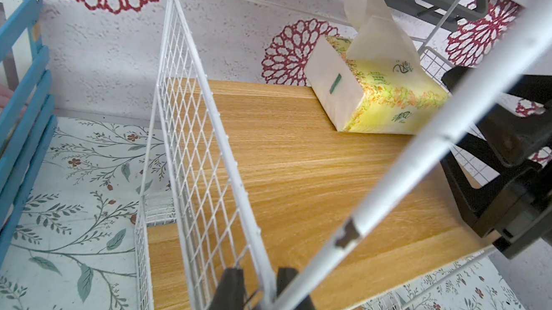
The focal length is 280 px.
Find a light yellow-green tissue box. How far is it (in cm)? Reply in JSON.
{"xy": [375, 96], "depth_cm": 22.9}
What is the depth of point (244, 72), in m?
0.529
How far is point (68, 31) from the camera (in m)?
0.412
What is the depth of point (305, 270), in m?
0.069
